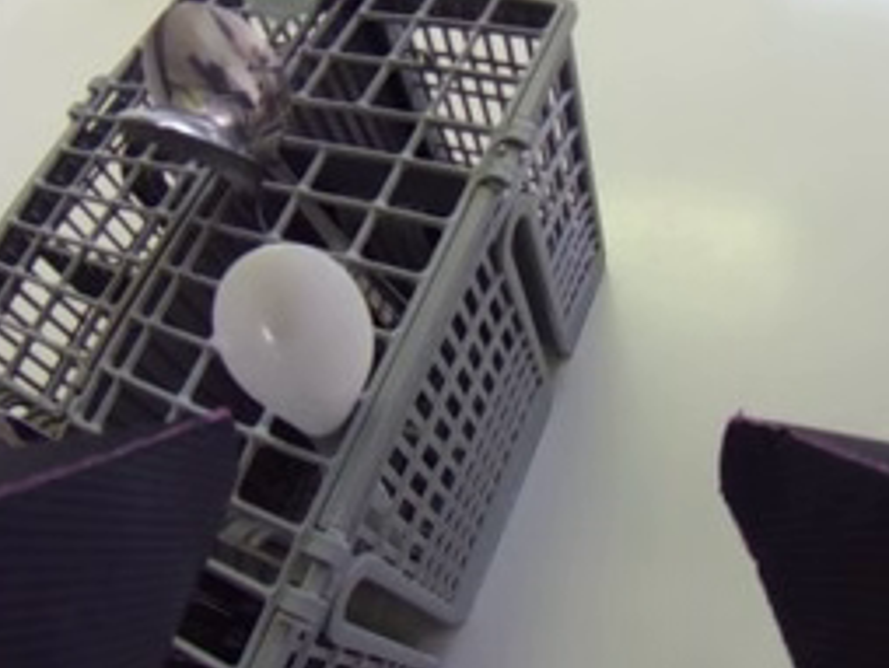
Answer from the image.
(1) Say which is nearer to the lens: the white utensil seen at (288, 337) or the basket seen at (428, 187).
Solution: The white utensil.
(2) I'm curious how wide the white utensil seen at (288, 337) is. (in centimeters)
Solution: 3.2 centimeters.
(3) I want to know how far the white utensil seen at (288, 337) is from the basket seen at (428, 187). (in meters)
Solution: 0.061 meters.
